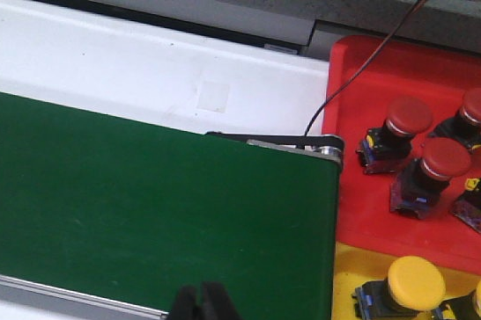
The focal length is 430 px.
If you guide a person sharing the camera's view toward the red tray at pixel x=433, y=75 by clock directions, with 12 straight ahead, is it closer to 9 o'clock or 3 o'clock?
Answer: 3 o'clock
Would lifting the yellow button at pixel x=416, y=283 straight up in the picture leave it on the right side of the image?
Answer: Yes
Which side of the image centre is crowded by the red button at pixel x=410, y=114, left or right?
Answer: Right
If you counted objects on each side of the photo's vertical midline, which side's count, right or left, would leave out the yellow button at pixel x=416, y=283?
Answer: Left
